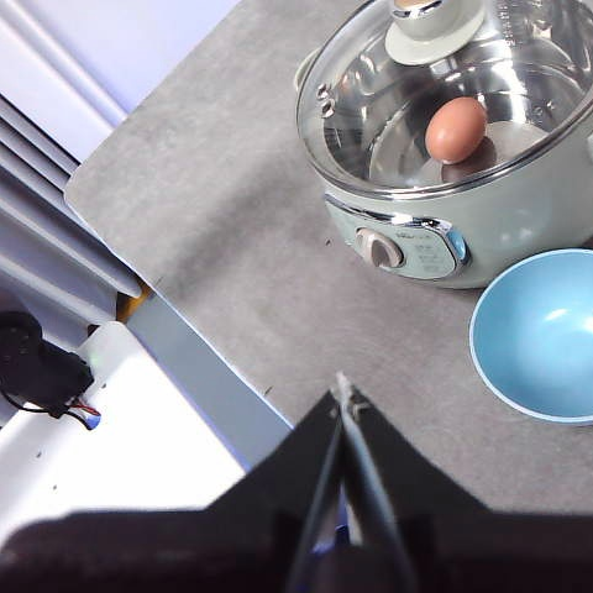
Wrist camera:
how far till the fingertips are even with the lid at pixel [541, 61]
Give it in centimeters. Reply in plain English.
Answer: Still 37.1 cm.
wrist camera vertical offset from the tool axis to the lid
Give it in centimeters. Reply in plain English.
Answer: Target offset 8.5 cm up.
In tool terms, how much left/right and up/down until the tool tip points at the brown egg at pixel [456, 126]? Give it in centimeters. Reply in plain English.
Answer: Shift it 8.8 cm to the right and 3.7 cm up.
